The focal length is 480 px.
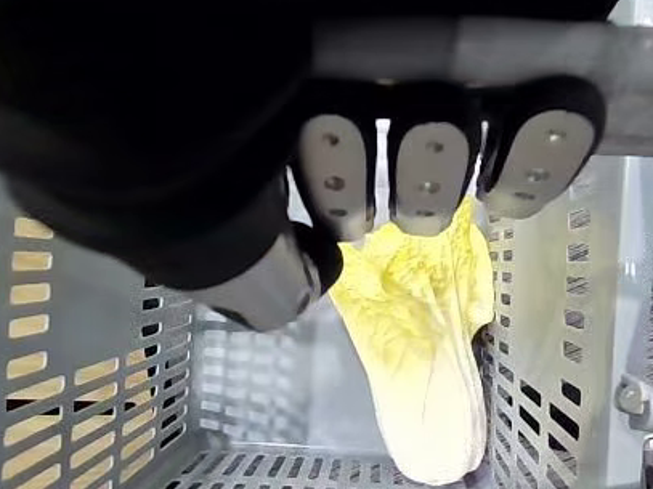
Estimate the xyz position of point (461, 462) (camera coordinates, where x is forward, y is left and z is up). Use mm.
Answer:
(285, -81, -131)

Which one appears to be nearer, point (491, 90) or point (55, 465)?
point (491, 90)

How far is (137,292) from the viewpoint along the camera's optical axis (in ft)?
0.943

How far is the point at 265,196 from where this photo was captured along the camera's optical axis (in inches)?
2.88

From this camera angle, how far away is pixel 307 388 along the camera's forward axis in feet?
1.138

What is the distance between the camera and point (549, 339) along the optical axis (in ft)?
0.616

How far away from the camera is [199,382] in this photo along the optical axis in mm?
343

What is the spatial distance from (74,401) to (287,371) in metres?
0.147

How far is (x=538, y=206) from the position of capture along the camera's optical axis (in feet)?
0.324

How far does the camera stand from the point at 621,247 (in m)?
0.127

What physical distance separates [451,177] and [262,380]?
0.295m

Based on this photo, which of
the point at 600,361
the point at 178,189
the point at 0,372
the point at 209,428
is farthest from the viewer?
the point at 209,428

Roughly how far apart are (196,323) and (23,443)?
0.481ft

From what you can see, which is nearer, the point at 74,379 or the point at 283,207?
the point at 283,207

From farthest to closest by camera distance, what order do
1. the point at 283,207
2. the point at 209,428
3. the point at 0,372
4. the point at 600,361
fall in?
the point at 209,428
the point at 0,372
the point at 600,361
the point at 283,207

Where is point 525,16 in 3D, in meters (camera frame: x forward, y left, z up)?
(0.066, -0.028, 0.032)

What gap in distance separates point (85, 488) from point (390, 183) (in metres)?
0.241

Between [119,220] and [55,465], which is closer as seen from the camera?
[119,220]

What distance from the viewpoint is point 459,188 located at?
0.294 ft

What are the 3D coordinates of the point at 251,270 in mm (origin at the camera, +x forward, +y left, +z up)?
(84, 13, -4)

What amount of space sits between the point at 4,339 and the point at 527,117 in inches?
8.19

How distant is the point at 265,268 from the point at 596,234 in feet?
0.367

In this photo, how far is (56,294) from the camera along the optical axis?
0.239 metres
